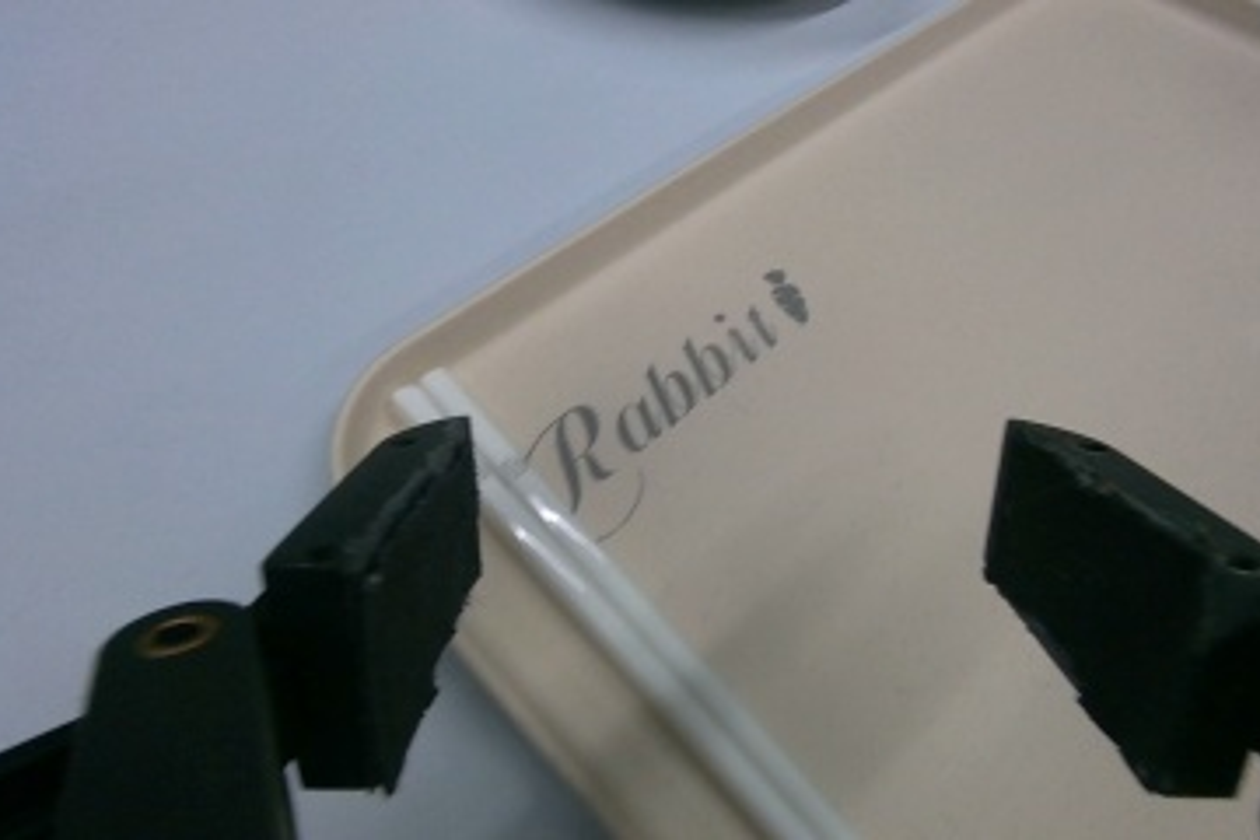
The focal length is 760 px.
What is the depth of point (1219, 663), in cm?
6.8
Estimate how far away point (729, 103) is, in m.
0.273
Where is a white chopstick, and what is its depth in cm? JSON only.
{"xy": [796, 806], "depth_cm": 14.9}
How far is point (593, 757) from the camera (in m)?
0.151
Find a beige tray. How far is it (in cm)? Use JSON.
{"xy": [1072, 208], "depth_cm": 24.8}
